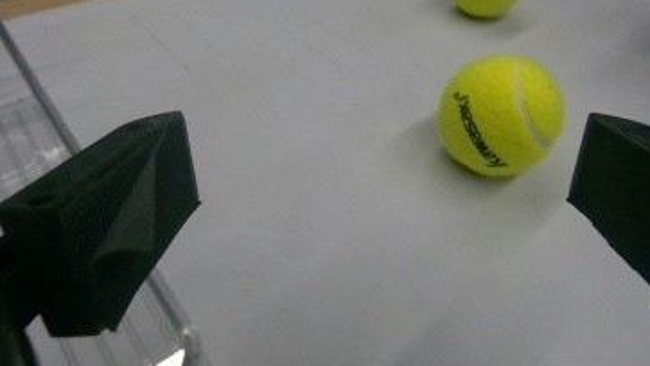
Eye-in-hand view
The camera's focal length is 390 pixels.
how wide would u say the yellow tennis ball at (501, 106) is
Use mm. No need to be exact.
about 64 millimetres
